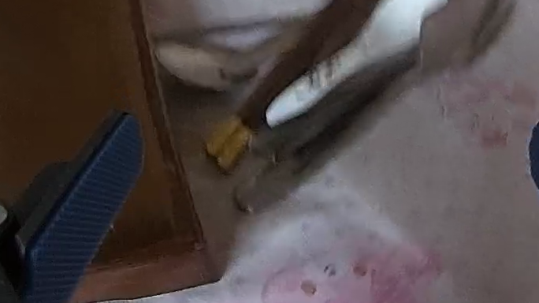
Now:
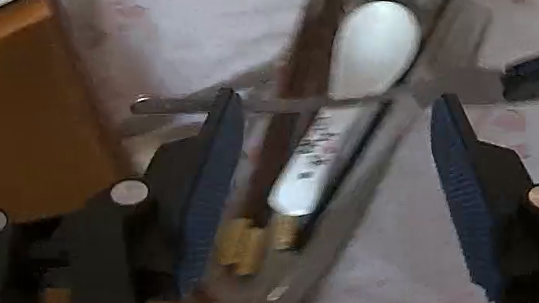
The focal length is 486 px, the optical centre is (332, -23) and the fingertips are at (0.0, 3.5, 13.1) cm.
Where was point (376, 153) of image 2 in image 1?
[383, 99]
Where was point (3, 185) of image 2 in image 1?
[38, 62]
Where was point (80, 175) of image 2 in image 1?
[115, 65]
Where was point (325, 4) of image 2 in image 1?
out of view
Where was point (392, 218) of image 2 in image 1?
[381, 153]
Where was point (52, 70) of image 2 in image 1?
out of view
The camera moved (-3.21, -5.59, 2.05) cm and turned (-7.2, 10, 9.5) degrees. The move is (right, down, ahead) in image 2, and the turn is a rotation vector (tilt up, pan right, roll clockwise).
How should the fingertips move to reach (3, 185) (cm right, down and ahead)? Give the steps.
In image 1: (38, 62)
Lens distortion: too large to triangulate
Depth by eye ≈ 18.7 cm
Right of the camera ≈ -16.6 cm
Down from the camera ≈ 10.5 cm
Offset = (right, down, depth) − fingertips = (-16.6, 10.5, 18.7) − (0.0, 3.5, 13.1) = (-16.6, 7.0, 5.6) cm
Between the fingers? no
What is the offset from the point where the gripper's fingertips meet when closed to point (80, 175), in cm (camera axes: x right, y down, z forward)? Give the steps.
In image 1: (115, 65)
Lens distortion: too large to triangulate
Depth by eye ≈ 19.7 cm
Right of the camera ≈ -12.1 cm
Down from the camera ≈ 9.5 cm
Offset = (right, down, depth) − fingertips = (-12.1, 9.5, 19.7) − (0.0, 3.5, 13.1) = (-12.1, 6.0, 6.6) cm
Between the fingers? no
